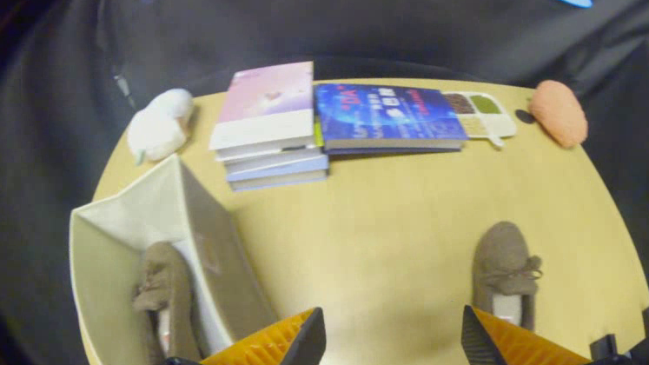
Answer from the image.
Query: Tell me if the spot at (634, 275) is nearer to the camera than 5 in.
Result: No
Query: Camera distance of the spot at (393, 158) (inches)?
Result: 19.5 in
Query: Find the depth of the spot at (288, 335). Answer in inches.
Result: 4.3 in
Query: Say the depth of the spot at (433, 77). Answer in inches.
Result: 30.7 in
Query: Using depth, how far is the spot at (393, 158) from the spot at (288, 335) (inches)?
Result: 16.9 in
